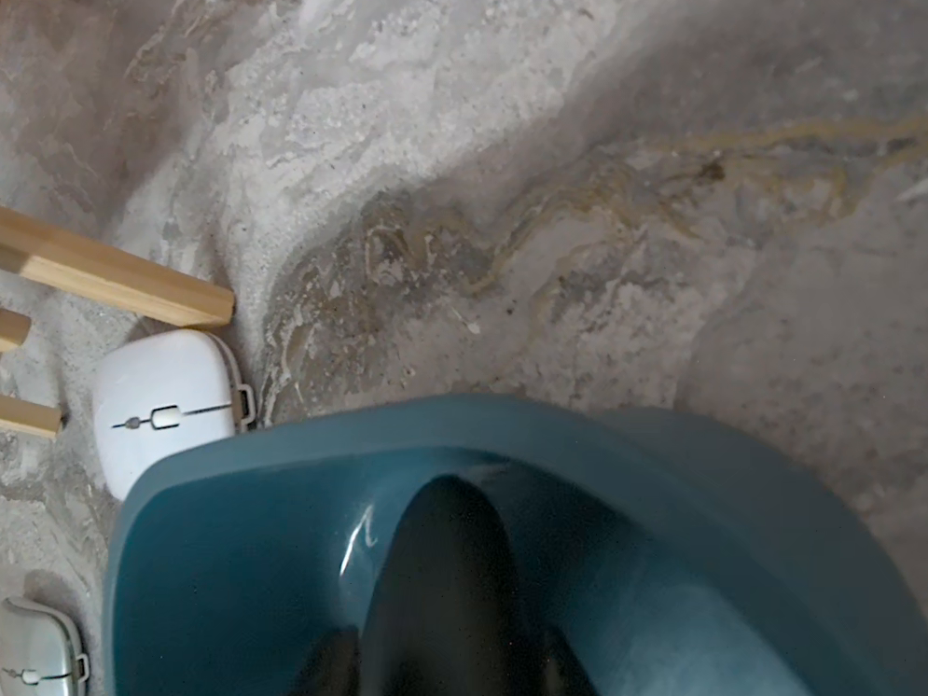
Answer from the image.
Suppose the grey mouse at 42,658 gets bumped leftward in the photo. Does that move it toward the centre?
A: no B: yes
A
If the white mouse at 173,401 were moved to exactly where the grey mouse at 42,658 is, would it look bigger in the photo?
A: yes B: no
B
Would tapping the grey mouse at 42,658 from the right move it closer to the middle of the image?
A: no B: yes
A
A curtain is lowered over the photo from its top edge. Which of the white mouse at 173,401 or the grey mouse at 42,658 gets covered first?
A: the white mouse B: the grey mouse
A
